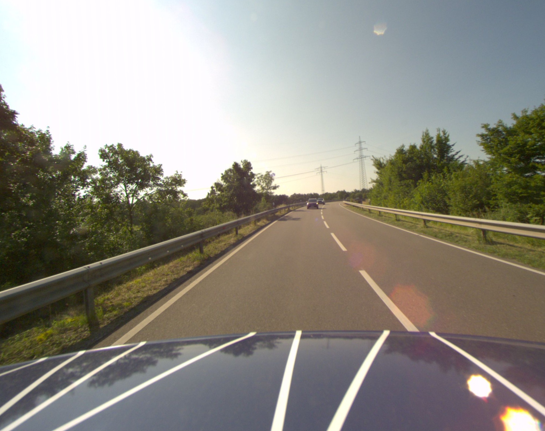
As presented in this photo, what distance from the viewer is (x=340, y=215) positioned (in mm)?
22504

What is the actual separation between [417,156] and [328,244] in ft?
52.4

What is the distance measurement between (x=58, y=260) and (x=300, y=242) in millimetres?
6898

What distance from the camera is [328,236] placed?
1107 cm

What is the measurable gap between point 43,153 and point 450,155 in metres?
24.5

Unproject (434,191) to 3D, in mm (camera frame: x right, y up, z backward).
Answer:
(9731, 1394, -14523)

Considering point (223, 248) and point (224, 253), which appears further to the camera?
point (223, 248)

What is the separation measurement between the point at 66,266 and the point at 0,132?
10.7ft

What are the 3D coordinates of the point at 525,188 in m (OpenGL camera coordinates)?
(9.64, 1.00, -8.85)

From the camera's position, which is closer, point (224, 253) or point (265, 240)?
point (224, 253)

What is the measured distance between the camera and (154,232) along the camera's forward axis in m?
11.2

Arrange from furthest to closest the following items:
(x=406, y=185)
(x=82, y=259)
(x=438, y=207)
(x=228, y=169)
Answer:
1. (x=228, y=169)
2. (x=406, y=185)
3. (x=438, y=207)
4. (x=82, y=259)

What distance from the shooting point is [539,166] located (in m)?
8.91

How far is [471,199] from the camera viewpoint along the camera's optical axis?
40.4ft

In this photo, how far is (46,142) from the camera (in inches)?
298

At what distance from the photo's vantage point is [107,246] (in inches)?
281

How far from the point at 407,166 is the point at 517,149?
37.9 feet

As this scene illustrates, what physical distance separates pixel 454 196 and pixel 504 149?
3527mm

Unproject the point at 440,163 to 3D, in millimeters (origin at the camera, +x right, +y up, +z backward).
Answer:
(13092, 3986, -18713)

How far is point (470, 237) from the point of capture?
980cm

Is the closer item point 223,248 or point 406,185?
point 223,248

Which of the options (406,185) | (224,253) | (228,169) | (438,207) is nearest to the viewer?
(224,253)

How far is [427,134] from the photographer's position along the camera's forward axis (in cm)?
2007
